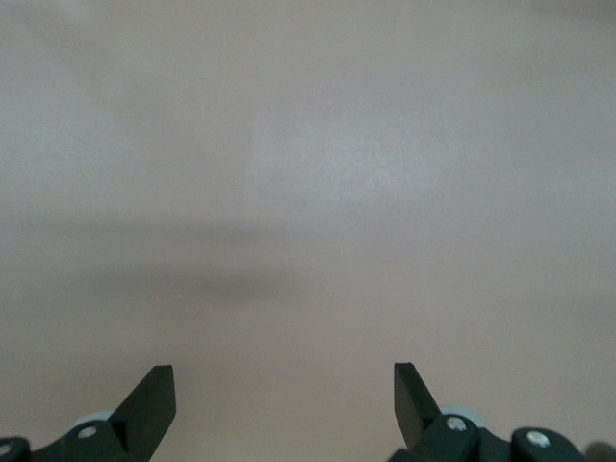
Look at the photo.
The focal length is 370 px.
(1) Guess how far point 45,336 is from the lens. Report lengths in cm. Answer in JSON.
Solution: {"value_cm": 61.0}
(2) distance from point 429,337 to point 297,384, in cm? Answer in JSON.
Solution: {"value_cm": 24.0}
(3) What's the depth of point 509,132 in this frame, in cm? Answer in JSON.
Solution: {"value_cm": 60.5}
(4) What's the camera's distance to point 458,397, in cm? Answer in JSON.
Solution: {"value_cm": 64.8}
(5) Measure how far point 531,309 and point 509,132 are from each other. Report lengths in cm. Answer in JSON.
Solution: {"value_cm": 30.3}
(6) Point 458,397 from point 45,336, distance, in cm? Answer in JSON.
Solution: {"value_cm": 70.9}
